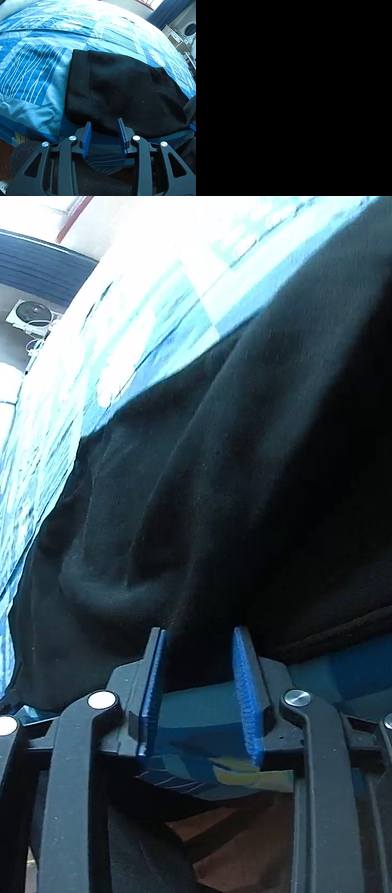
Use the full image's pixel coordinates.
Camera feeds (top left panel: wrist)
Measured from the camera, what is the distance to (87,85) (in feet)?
0.502

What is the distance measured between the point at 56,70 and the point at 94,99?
10.2 centimetres

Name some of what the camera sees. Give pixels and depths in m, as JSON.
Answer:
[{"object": "black pants", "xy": [120, 93], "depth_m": 0.164}, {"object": "blue patterned bedspread", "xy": [30, 72], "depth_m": 0.152}]

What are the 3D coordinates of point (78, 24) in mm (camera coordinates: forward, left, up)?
(279, 86, 294)

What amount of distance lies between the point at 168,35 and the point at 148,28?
2.171m

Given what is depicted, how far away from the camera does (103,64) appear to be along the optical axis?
18.0 centimetres

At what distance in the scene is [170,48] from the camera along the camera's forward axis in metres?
0.623

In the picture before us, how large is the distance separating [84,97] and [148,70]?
7.43 inches

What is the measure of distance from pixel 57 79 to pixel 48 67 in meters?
0.042

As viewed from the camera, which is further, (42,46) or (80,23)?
(80,23)

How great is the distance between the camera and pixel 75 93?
140 millimetres

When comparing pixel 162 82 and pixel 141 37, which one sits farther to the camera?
pixel 141 37

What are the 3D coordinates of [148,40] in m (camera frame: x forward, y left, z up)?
(0.430, -0.301, 0.357)

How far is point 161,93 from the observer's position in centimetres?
21.1

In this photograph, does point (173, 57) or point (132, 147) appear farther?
point (173, 57)

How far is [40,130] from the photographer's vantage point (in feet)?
0.402

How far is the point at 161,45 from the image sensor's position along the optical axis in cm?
51.7

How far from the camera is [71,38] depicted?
0.228 meters
